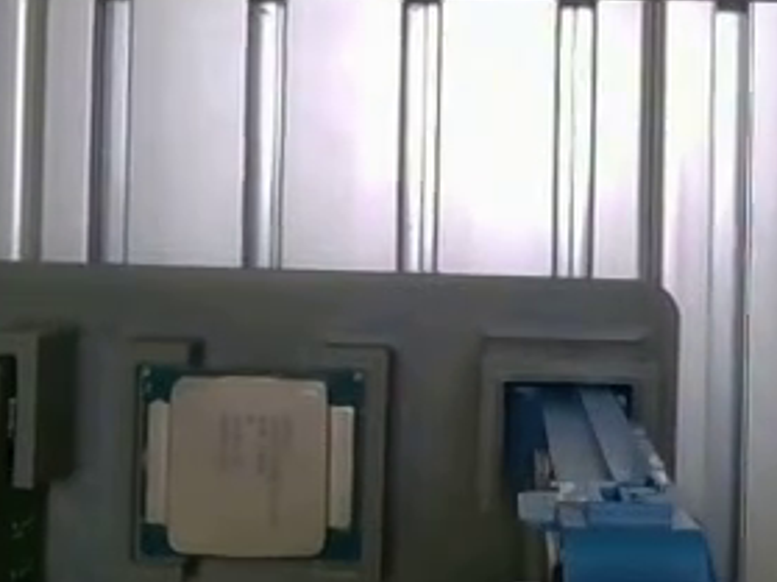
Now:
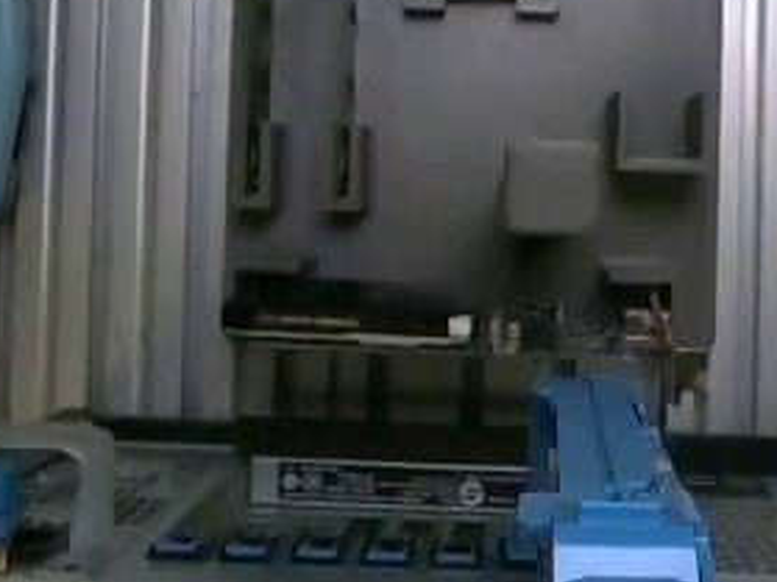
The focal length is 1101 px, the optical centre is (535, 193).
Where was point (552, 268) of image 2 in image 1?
out of view
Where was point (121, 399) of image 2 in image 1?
out of view
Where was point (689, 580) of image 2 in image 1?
on the gripper
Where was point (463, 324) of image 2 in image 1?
out of view
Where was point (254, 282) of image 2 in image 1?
out of view
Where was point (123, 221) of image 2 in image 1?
out of view
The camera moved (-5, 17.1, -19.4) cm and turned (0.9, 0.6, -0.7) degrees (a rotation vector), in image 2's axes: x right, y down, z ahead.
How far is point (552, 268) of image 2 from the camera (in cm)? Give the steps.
Match in image 1: out of view, so can't triangulate
Depth by eye ≈ 45.5 cm
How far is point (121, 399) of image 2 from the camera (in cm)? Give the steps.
Match in image 1: out of view, so can't triangulate
Depth by eye ≈ 45.4 cm
